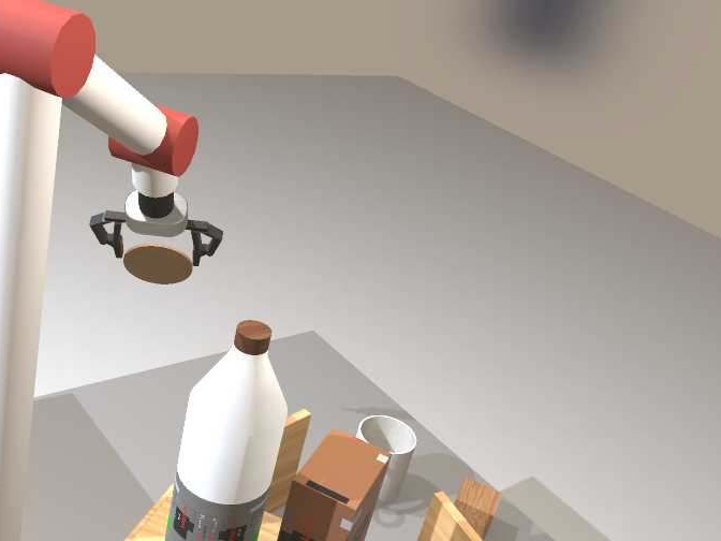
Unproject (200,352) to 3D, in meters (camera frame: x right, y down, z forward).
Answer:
(-0.545, 0.279, 2.849)

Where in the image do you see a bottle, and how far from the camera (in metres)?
[229, 444], 0.711 metres

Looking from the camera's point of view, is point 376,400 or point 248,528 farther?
point 376,400

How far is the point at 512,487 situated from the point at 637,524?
0.396 metres

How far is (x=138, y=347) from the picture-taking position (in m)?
2.794

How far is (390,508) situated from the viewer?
1261 mm

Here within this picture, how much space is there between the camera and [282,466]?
1.152 meters

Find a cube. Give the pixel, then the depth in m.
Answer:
(477, 505), 1.225 m

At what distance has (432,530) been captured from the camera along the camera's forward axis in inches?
41.98

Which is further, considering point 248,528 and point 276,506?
point 276,506

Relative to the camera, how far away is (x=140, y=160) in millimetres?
862

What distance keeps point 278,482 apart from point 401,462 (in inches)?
7.32

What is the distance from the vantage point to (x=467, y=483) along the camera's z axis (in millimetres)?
1262

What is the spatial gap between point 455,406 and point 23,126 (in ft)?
7.968

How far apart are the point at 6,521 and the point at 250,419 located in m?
0.295

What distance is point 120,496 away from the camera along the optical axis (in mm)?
1155

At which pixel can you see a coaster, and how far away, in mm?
(158,263), 1067 mm

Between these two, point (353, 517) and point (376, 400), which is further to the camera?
point (376, 400)

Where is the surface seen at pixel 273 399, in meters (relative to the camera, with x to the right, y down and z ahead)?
(-0.075, 0.112, 0.725)

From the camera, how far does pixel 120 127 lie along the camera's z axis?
0.770m
